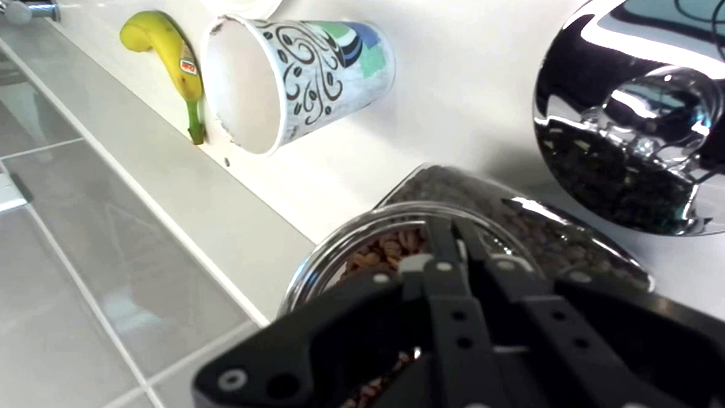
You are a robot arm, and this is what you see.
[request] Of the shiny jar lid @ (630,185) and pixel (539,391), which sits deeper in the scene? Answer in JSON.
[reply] {"estimate": "shiny jar lid @ (630,185)"}
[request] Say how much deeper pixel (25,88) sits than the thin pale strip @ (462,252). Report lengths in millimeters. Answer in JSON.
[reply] {"estimate_mm": 564}
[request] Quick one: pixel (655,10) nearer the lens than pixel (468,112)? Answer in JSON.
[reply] {"estimate": true}
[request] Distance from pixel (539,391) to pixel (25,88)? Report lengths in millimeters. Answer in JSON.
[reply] {"estimate_mm": 869}
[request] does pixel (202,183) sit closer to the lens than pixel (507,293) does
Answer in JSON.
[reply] {"estimate": false}
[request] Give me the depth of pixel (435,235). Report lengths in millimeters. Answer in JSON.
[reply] {"estimate_mm": 151}
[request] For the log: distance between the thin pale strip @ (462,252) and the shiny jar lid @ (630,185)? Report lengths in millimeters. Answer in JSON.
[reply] {"estimate_mm": 137}
